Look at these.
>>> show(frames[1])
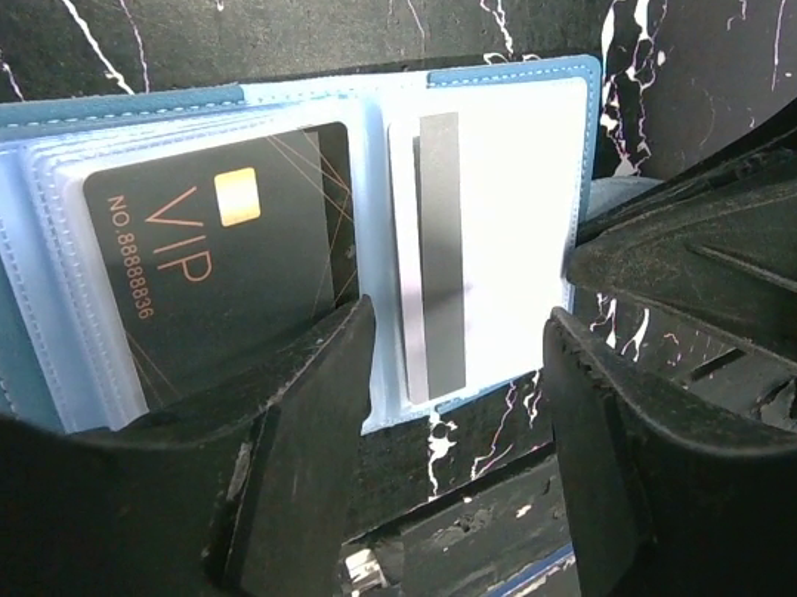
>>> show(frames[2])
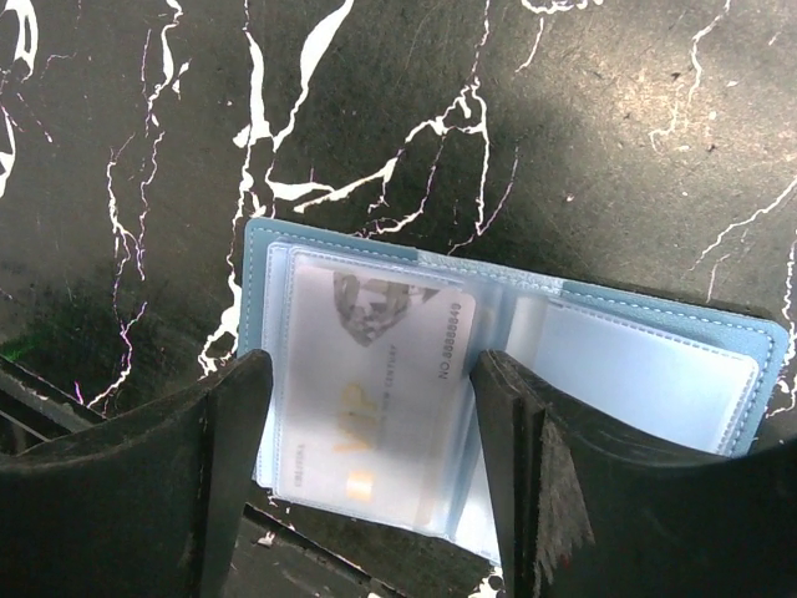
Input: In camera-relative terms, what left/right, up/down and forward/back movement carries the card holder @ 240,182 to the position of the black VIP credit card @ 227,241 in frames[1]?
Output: left by 0.004 meters; down by 0.012 meters; forward by 0.002 meters
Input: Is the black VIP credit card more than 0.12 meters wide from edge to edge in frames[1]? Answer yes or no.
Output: no
